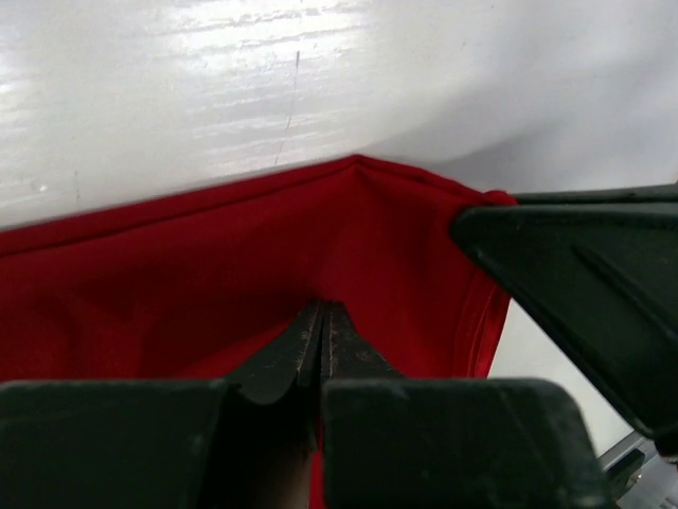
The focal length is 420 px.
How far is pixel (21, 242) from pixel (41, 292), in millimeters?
13 millimeters.
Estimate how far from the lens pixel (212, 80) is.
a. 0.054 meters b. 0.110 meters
b
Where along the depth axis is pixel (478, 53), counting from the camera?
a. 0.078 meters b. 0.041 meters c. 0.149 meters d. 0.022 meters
c
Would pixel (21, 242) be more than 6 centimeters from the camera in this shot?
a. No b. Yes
b
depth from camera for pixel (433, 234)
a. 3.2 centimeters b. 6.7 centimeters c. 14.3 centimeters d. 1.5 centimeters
c
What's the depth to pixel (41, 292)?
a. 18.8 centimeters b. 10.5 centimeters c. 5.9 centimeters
b
